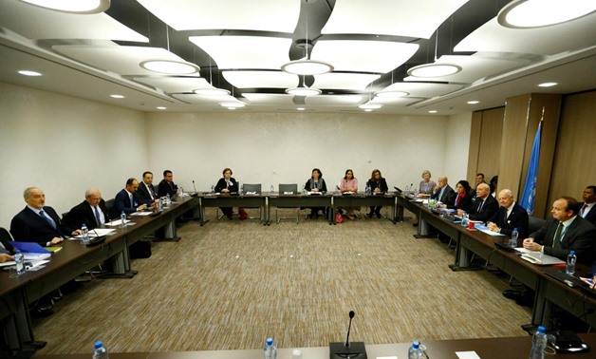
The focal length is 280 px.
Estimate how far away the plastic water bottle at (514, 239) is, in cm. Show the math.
Endpoints: (515, 227), (513, 248)
Real span ≈ 25.3 cm
Span in pixels = √((515 - 513)² + (248 - 227)²) = 21 px
Distance = focal length · real span / span in pixels = 280 · 25.3 / 21 = 337.3 cm
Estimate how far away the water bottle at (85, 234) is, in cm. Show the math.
Endpoints: (83, 223), (87, 245)
Real span ≈ 28.4 cm
Span in pixels = √((87 - 83)² + (245 - 223)²) = 22 px
Distance = focal length · real span / span in pixels = 280 · 28.4 / 22 = 361.5 cm
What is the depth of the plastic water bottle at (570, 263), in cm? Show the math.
Endpoints: (572, 250), (569, 275)
Real span ≈ 24.5 cm
Span in pixels = √((572 - 569)² + (275 - 250)²) = 25 px
Distance = focal length · real span / span in pixels = 280 · 24.5 / 25 = 274.4 cm
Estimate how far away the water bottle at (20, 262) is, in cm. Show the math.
Endpoints: (17, 250), (21, 274)
Real span ≈ 23.5 cm
Span in pixels = √((21 - 17)² + (274 - 250)²) = 24 px
Distance = focal length · real span / span in pixels = 280 · 23.5 / 24 = 274.2 cm
